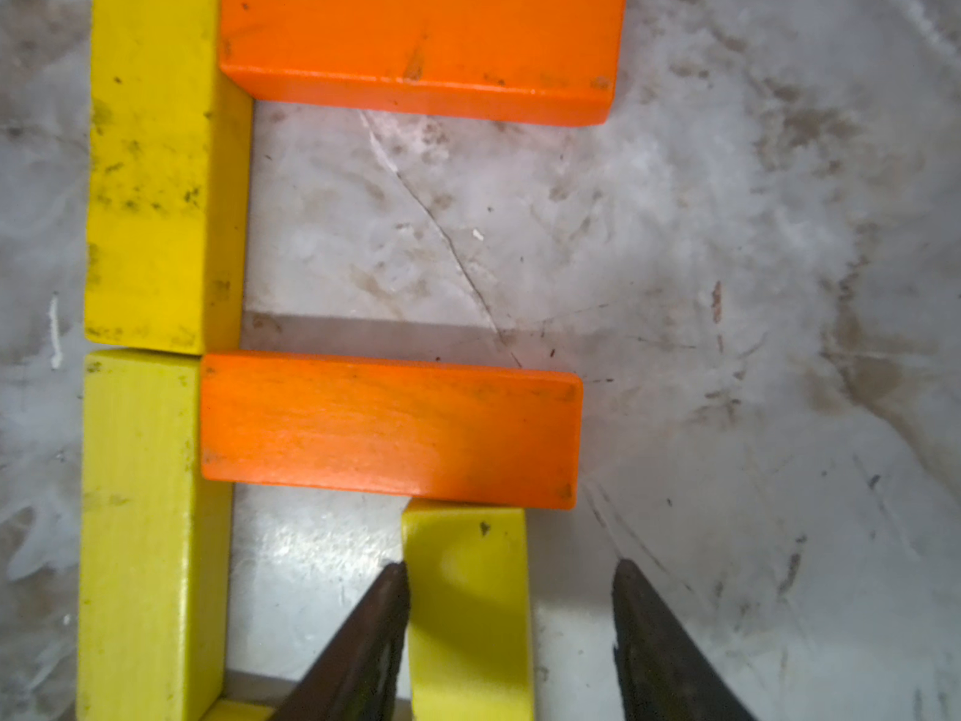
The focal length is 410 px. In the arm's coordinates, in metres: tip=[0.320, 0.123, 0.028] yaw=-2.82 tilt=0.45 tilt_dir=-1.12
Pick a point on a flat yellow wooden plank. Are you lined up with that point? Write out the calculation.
Flat yellow wooden plank: at (470, 622)
Where the gripper would land: (515, 586)
Error right in the picture ≈ -0.010 m
Error up in the picture ≈ -0.007 m
Picture right, in the arm's axes = (cos(yaw), sin(yaw)) = (cos(-2.82), sin(-2.82)) = (-0.949, -0.316)
Picture up, in the arm's axes = (-sin(yaw), cos(yaw)) = (0.316, -0.949)
Move = error right × picture right + error up × picture up = -0.010 × (-0.949, -0.316) + (-0.007) × (0.316, -0.949) = (0.007, 0.010) m
New position = tip + move = (0.320, 0.123) + (0.007, 0.010) = (0.327, 0.133) m
Distance to move = √(0.007² + 0.010²) = 0.012 m
Lined up (within 0.02 m)? 0.012 < 0.02, so yes
